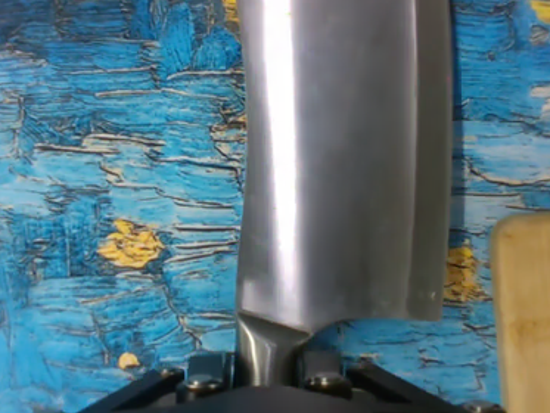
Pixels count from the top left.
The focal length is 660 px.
### How far from the camera would you say point 235,223 is (inches)? Use a full sentence.
The estimated depth of point 235,223 from the camera is 10.8 inches.

### How far from the camera would you say point 353,270 is (inches)? Use a full sentence.
The estimated depth of point 353,270 from the camera is 8.6 inches.

### How far from the camera would you say point 463,73 is (inches)? Use a full sentence.
The estimated depth of point 463,73 from the camera is 10.5 inches.

### How far from the camera would you say point 155,216 is (inches)? Use a full sentence.
The estimated depth of point 155,216 from the camera is 10.8 inches.

### How far from the camera would you say point 220,185 is (inches)? Use a full sentence.
The estimated depth of point 220,185 from the camera is 10.7 inches.

### How far from the camera would you say point 266,217 is (inches)? Use a full sentence.
The estimated depth of point 266,217 from the camera is 8.5 inches.

### Work out how far point 502,375 is from the camera's viewpoint. [inches] Use a full sentence.
The depth of point 502,375 is 10.7 inches.

